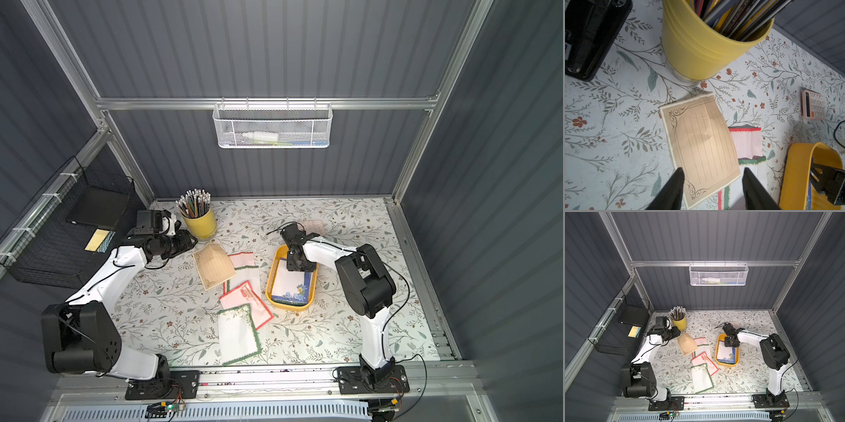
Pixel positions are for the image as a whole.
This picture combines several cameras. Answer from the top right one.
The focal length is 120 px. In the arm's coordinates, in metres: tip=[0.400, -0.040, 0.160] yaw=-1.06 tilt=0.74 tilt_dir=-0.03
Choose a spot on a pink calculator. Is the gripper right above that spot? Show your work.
Pink calculator: at (812, 104)
Going straight down, the gripper lands at: (680, 146)
Gap right in the picture ≈ 0.416 m
Gap up in the picture ≈ 0.097 m
Picture right, in the arm's axes = (cos(yaw), sin(yaw)) = (cos(-1.06), sin(-1.06)) = (0.489, -0.872)
Picture up, in the arm's axes = (-sin(yaw), cos(yaw)) = (0.872, 0.489)
Move = gap right × picture right + gap up × picture up = 0.416 × (0.489, -0.872) + 0.097 × (0.872, 0.489) = (0.288, -0.315) m
Target = tip + move = (0.400, -0.040) + (0.288, -0.315) = (0.688, -0.355) m
Distance to move = √(0.288² + (-0.315)²) = 0.427 m
Lined up (within 0.02 m)? 0.427 ≥ 0.02, so no
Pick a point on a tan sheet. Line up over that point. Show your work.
Tan sheet: at (702, 143)
Going straight down, the gripper lands at: (680, 146)
Gap right in the picture ≈ 0.042 m
Gap up in the picture ≈ 0.003 m
Picture right, in the arm's axes = (cos(yaw), sin(yaw)) = (cos(-1.06), sin(-1.06)) = (0.489, -0.872)
Picture up, in the arm's axes = (-sin(yaw), cos(yaw)) = (0.872, 0.489)
Move = gap right × picture right + gap up × picture up = 0.042 × (0.489, -0.872) + 0.003 × (0.872, 0.489) = (0.023, -0.035) m
Target = tip + move = (0.400, -0.040) + (0.023, -0.035) = (0.423, -0.075) m
Distance to move = √(0.023² + (-0.035)²) = 0.042 m
Lined up already (within 0.02 m)? 0.042 ≥ 0.02, so no
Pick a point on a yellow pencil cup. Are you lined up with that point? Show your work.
Yellow pencil cup: at (698, 46)
Going straight down, the gripper lands at: (680, 146)
Gap right in the picture ≈ -0.011 m, after correcting for the viewing angle (in raw pixels, the point is right of the landing spot)
Gap up in the picture ≈ 0.106 m
Picture right, in the arm's axes = (cos(yaw), sin(yaw)) = (cos(-1.06), sin(-1.06)) = (0.489, -0.872)
Picture up, in the arm's axes = (-sin(yaw), cos(yaw)) = (0.872, 0.489)
Move = gap right × picture right + gap up × picture up = -0.011 × (0.489, -0.872) + 0.106 × (0.872, 0.489) = (0.087, 0.061) m
Target = tip + move = (0.400, -0.040) + (0.087, 0.061) = (0.487, 0.021) m
Distance to move = √(0.087² + 0.061²) = 0.106 m
Lined up (within 0.02 m)? 0.106 ≥ 0.02, so no
